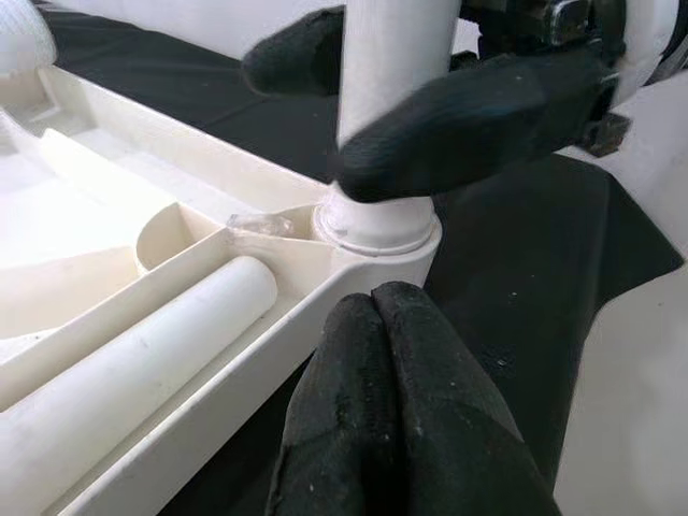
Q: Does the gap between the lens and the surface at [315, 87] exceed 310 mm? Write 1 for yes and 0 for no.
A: 0
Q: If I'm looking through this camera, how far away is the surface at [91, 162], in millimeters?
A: 266
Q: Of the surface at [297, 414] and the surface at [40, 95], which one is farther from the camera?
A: surface at [40, 95]
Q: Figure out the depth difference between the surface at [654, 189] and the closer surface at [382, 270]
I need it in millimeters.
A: 180
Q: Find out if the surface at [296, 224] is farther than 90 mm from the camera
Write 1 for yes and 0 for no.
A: 1
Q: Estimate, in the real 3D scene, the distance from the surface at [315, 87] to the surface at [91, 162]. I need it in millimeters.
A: 172
